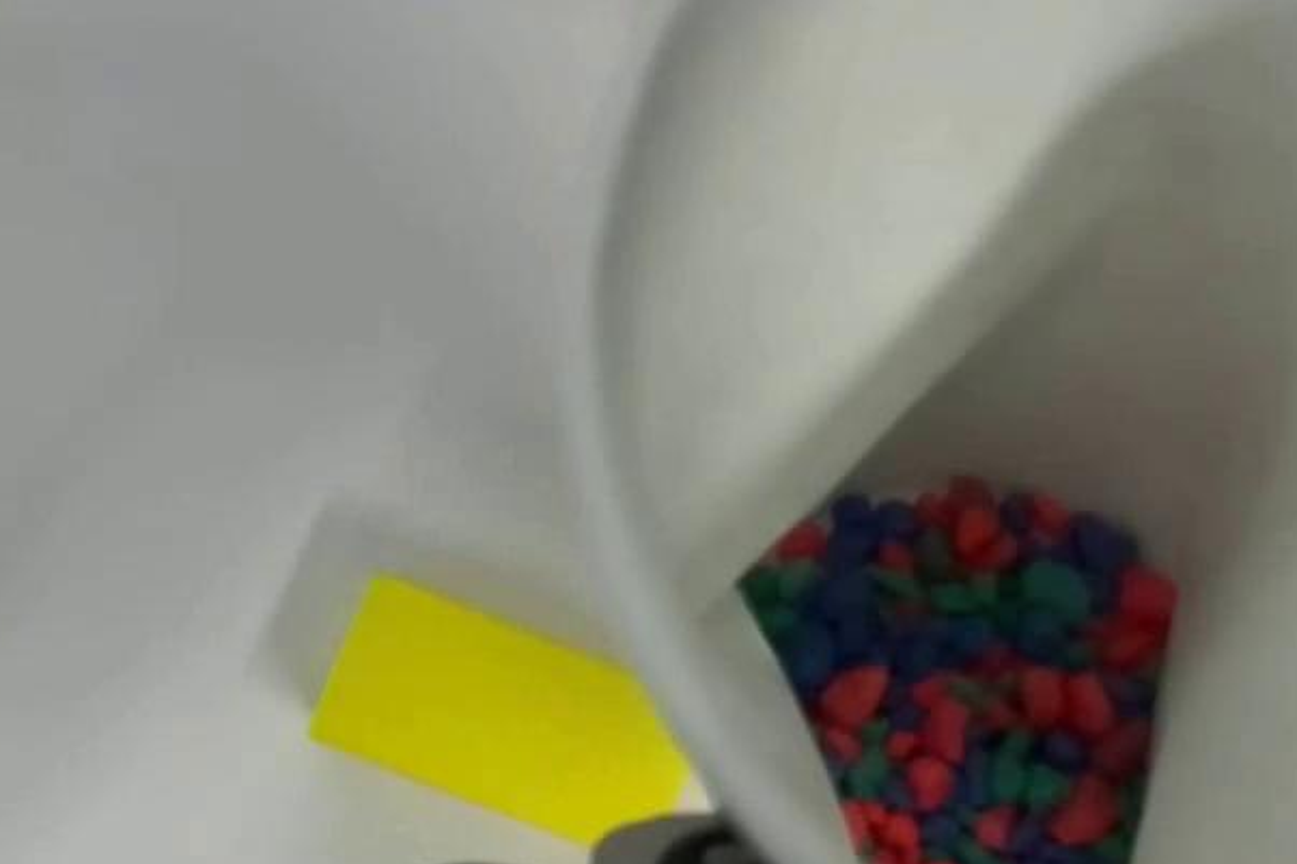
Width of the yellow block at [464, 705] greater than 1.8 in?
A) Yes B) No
B
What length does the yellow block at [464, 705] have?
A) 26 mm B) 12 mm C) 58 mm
C
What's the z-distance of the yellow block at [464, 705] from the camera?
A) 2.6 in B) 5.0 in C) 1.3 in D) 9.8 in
D
